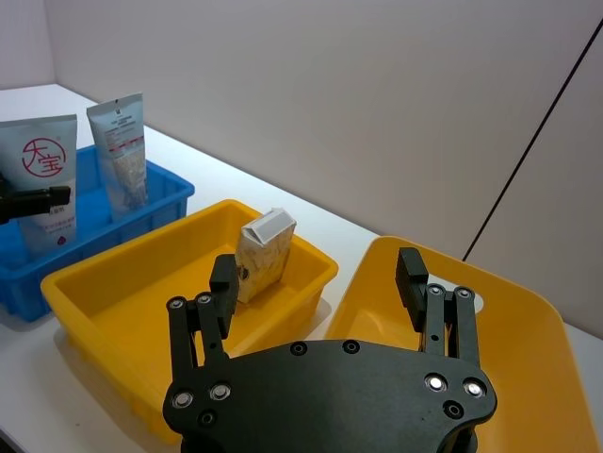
In real life, the white-and-orange carton is about 4.3in long.
The depth of the white-and-orange carton is 14.7in.
